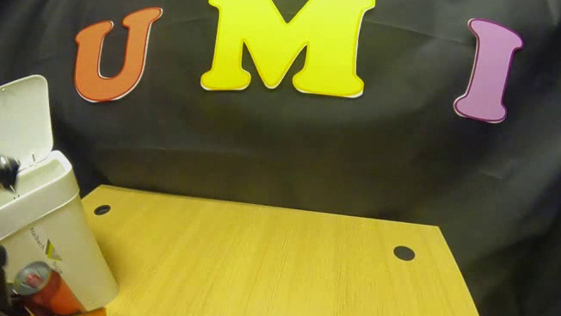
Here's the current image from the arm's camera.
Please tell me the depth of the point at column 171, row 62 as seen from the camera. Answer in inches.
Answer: 23.9 inches
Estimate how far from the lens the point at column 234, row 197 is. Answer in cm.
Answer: 74.3 centimetres
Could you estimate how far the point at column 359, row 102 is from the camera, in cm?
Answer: 57.6 centimetres
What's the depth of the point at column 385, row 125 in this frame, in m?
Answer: 0.584 metres
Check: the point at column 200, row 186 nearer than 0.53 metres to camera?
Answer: No
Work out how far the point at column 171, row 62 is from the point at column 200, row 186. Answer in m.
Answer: 0.390 metres
